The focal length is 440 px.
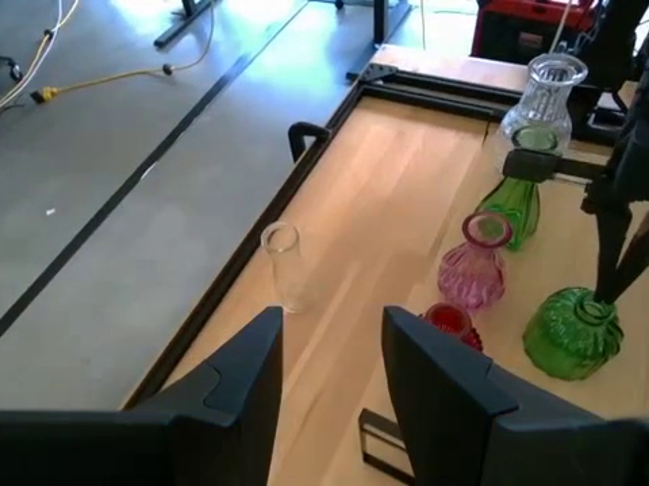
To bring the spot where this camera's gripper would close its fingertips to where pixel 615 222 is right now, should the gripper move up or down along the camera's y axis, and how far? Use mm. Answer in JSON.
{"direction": "up", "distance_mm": 35}

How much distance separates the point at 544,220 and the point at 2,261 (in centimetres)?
214.8

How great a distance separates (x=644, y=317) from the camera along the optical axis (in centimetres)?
56.6

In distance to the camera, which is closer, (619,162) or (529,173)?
(619,162)

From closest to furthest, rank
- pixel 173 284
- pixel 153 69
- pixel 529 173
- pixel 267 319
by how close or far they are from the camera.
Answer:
pixel 267 319 < pixel 529 173 < pixel 173 284 < pixel 153 69

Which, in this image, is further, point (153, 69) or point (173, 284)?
point (153, 69)

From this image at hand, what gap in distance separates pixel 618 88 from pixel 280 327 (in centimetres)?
72.5

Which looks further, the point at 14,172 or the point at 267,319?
the point at 14,172

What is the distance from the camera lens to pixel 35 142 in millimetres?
2334

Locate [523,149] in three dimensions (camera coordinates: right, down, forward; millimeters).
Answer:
(167, -79, 382)

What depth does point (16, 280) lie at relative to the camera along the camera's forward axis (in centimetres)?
178.4

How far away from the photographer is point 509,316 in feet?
1.913

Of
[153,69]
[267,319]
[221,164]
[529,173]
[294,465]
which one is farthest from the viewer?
[153,69]

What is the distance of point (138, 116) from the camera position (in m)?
2.357

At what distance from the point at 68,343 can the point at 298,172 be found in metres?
1.352

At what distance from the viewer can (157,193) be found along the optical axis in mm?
2001

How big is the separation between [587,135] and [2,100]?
124.45 inches

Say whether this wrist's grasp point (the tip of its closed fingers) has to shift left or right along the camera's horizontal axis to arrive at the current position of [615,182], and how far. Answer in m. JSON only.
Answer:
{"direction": "right", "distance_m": 0.185}

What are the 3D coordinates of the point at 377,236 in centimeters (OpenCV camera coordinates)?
(8.0, -0.9, 67.8)

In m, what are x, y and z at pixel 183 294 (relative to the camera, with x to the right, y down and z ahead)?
(-0.552, 0.203, 1.666)

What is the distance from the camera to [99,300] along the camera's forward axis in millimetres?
1690

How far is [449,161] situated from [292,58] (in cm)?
201.7

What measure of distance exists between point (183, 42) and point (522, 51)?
198.3 centimetres

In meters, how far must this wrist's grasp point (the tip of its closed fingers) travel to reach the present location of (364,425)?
0.287

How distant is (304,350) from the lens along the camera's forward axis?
0.582m

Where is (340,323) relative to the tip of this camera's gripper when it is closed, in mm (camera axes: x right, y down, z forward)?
(19, 90, 490)

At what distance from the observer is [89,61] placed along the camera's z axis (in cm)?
275.8
